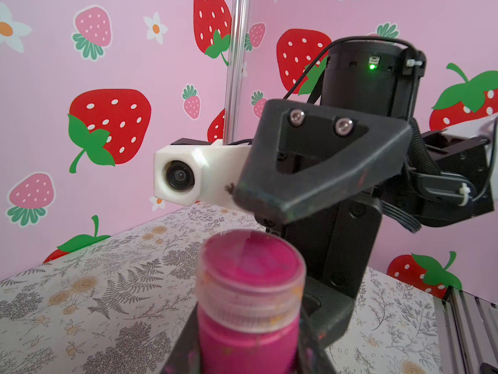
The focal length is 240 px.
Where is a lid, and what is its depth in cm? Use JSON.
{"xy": [244, 283], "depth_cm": 6.5}
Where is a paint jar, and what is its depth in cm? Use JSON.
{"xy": [244, 336], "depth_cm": 6.5}
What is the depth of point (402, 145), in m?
0.10
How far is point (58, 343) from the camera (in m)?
0.36
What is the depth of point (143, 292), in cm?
47.2
